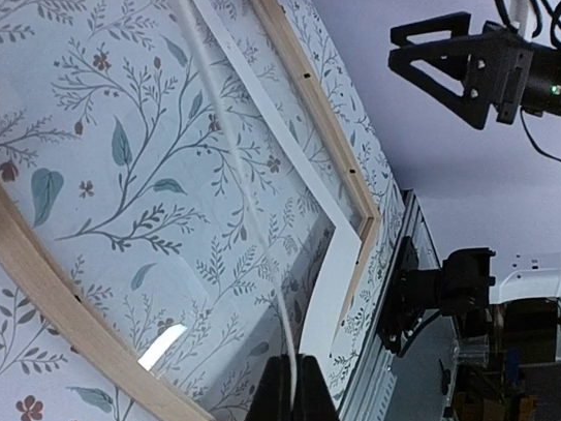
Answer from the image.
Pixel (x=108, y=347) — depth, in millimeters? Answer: 161mm
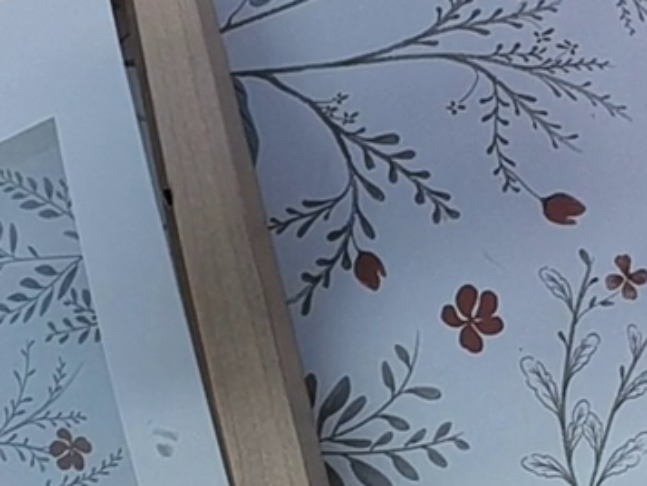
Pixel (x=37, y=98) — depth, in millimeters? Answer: 168mm
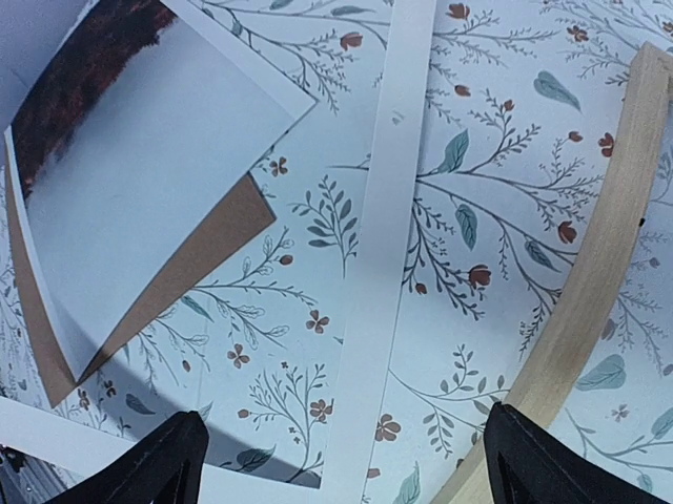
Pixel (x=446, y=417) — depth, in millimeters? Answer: 165mm
